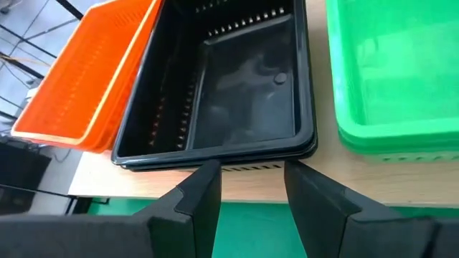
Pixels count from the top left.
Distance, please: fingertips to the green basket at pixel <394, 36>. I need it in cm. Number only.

14.0

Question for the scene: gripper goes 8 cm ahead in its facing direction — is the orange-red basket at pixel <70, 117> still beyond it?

yes

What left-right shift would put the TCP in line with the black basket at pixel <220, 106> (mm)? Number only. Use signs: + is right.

-20

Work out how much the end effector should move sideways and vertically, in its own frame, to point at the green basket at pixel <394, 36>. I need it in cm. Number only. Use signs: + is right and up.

[10.1, 6.3]

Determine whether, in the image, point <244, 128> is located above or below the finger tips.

above

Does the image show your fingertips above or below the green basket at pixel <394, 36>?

below

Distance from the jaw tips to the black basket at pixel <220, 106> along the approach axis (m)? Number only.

0.100

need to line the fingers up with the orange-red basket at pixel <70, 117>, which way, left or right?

left

